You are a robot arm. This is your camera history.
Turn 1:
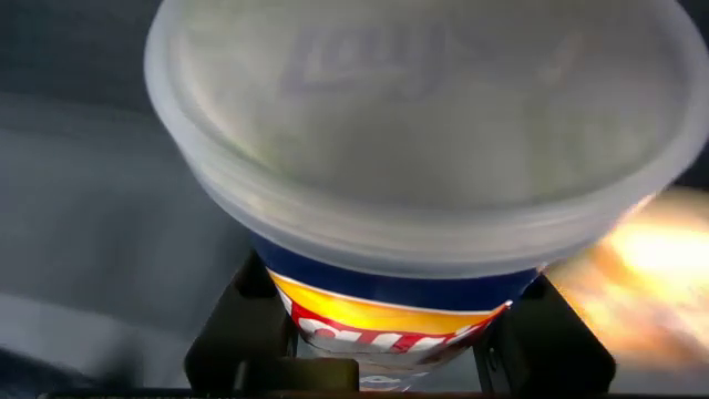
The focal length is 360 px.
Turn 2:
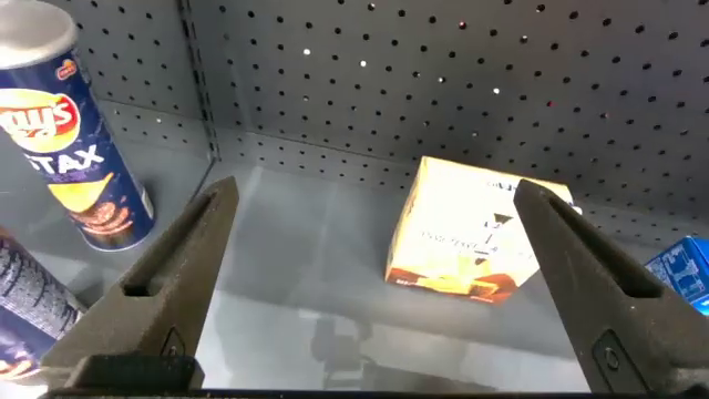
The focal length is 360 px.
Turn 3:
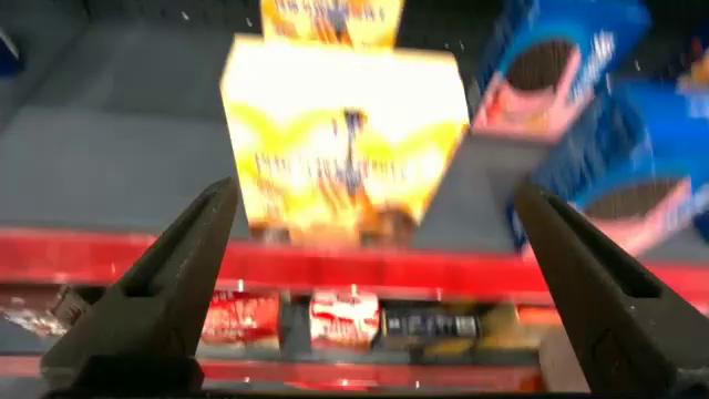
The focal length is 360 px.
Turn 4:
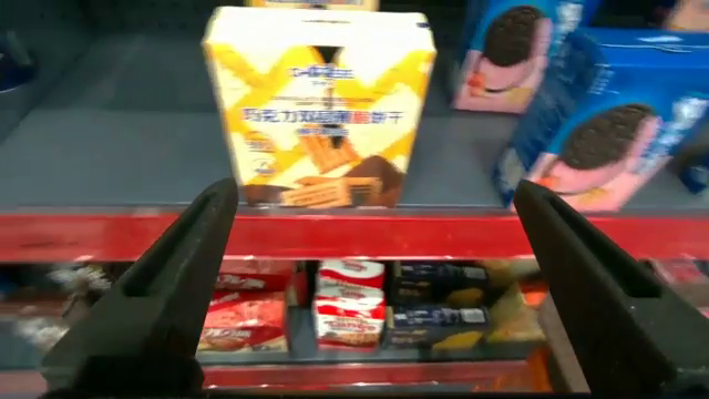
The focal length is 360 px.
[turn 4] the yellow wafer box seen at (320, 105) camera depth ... 180 mm
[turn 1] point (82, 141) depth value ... 328 mm
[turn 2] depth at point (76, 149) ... 261 mm
